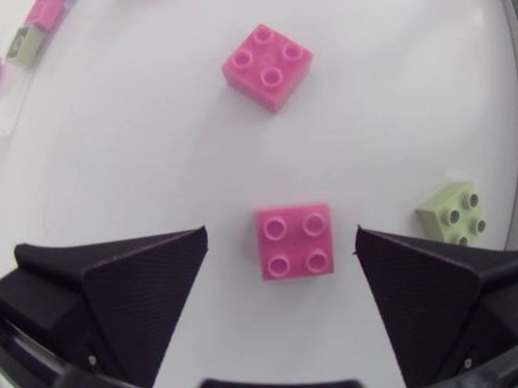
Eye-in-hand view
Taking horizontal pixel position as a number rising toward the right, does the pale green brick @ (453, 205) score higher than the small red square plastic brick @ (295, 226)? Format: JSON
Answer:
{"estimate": "yes"}
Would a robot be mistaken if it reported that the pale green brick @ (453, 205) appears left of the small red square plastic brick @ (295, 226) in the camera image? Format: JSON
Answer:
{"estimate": "yes"}
